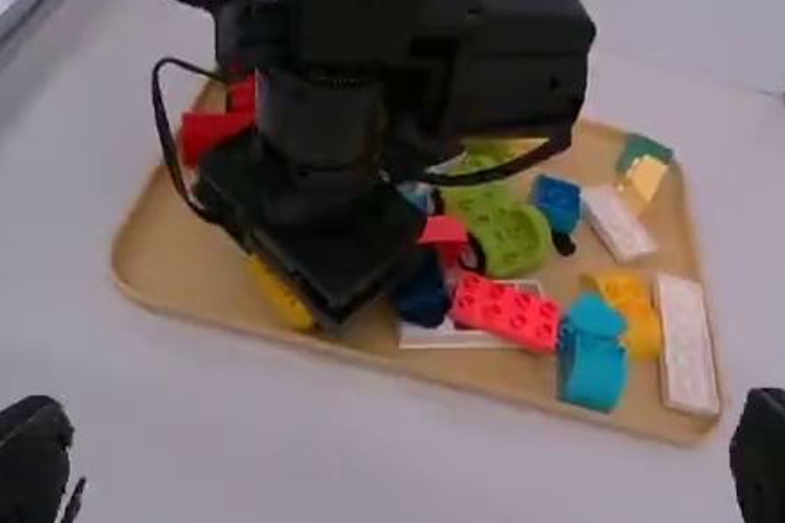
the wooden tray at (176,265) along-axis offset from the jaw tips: 28.2 centimeters
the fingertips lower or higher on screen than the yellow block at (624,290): Lower
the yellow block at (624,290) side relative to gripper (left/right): Right
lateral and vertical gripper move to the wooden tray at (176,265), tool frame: 13.5 centimeters to the left, then 15.9 centimeters down
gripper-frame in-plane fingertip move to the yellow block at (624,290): 14.3 centimeters to the right, then 19.5 centimeters down
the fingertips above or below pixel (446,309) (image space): Below
